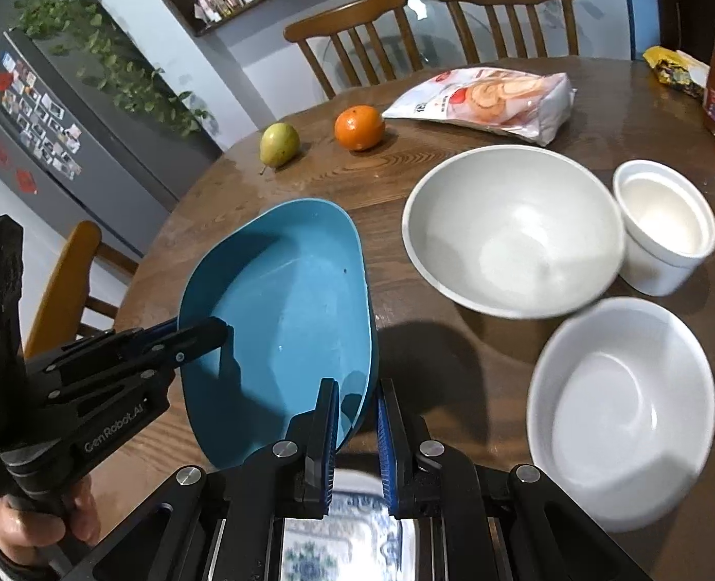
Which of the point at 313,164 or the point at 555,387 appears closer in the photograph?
the point at 555,387

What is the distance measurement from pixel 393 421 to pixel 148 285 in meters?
0.49

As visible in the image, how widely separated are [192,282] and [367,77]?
1.12 m

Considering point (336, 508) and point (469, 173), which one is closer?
point (336, 508)

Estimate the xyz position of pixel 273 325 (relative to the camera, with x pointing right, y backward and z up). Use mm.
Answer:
(-46, -168, -19)

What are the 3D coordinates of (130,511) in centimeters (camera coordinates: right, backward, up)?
(-25.7, -22.1, -24.5)

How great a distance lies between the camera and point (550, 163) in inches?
7.28

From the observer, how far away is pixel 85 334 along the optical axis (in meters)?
0.45

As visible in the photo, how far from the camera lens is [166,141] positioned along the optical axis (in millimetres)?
1036

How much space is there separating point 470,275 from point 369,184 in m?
0.17

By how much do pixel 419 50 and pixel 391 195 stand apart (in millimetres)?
1160

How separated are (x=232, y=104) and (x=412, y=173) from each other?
1.20 meters

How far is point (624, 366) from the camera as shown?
139 millimetres

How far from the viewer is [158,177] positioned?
101.4 centimetres

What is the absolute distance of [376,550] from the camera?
0.463 ft

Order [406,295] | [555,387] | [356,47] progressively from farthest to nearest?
[356,47]
[406,295]
[555,387]

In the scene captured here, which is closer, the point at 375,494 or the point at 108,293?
the point at 375,494

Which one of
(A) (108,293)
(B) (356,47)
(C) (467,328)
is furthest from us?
(A) (108,293)

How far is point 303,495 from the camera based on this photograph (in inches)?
2.47

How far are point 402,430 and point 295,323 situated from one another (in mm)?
94

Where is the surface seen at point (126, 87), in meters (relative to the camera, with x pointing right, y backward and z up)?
(-0.868, -0.772, 0.785)

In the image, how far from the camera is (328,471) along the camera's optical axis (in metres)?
0.07

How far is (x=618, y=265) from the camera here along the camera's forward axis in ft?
0.41
